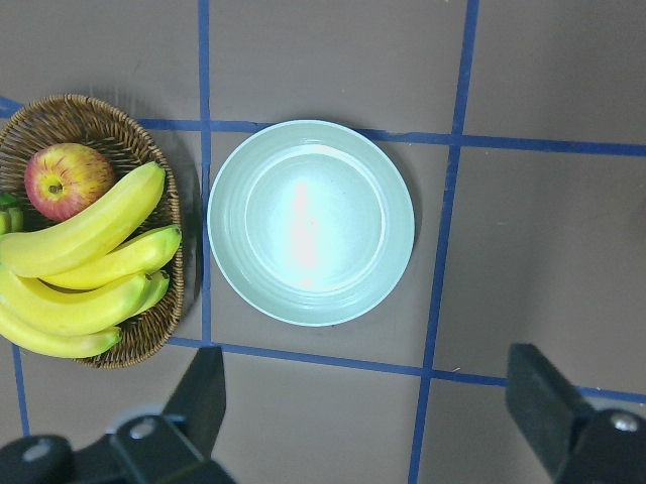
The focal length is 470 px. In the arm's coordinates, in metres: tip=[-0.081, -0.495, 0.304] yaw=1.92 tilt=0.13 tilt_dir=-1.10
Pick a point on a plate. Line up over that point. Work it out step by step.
Plate: pixel (310, 221)
Spot straight below the gripper: (390, 214)
Error right in the picture ≈ -0.077 m
Error up in the picture ≈ -0.009 m
Picture right, in the arm's axes = (cos(yaw), sin(yaw)) = (cos(1.92), sin(1.92)) = (-0.342, 0.940)
Picture up, in the arm's axes = (-sin(yaw), cos(yaw)) = (-0.940, -0.342)
Move = error right · picture right + error up · picture up = -0.077 · (-0.342, 0.940) + (-0.009) · (-0.940, -0.342) = (0.035, -0.069) m
Target = tip + move = (-0.081, -0.495) + (0.035, -0.069) = (-0.046, -0.564) m
Distance to move = √(0.035² + (-0.069)²) = 0.077 m
Lined up before moving (within 0.02 m)? 0.077 ≥ 0.02, so no
